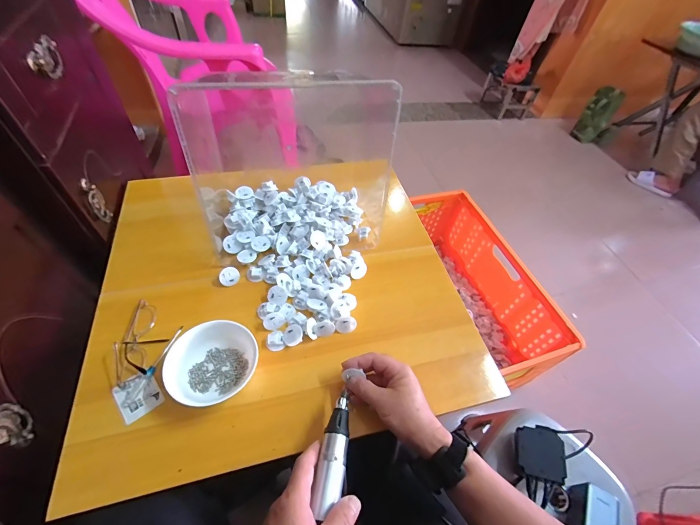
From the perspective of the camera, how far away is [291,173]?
0.66 m

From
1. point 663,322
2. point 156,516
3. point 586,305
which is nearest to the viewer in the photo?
point 156,516

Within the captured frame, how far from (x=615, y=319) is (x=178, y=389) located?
1633 mm

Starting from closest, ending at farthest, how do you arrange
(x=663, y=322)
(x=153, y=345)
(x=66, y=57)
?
(x=153, y=345) < (x=66, y=57) < (x=663, y=322)

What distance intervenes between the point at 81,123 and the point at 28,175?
169mm

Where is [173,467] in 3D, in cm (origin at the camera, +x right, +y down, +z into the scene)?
(-21.3, 24.7, 38.8)

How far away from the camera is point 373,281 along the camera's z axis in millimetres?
598

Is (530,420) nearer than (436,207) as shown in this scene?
Yes

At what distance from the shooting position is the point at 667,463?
98.3cm

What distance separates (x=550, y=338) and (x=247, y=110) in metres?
0.90

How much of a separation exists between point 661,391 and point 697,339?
0.860ft

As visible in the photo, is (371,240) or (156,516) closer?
(156,516)

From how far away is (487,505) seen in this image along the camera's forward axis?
338 millimetres

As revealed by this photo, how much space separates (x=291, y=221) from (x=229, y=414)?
33.0 centimetres

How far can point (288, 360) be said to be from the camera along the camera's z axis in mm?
480

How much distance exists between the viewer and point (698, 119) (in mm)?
1474

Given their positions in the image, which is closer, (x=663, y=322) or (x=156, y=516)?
(x=156, y=516)

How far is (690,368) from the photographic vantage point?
1.23m

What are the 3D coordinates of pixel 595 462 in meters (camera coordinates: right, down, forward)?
(0.469, 0.382, 0.617)

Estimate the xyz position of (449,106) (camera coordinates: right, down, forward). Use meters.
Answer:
(0.622, -0.980, 2.026)

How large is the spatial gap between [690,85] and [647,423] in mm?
1594

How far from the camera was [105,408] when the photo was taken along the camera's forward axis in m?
0.42

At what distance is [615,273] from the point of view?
1.40 meters
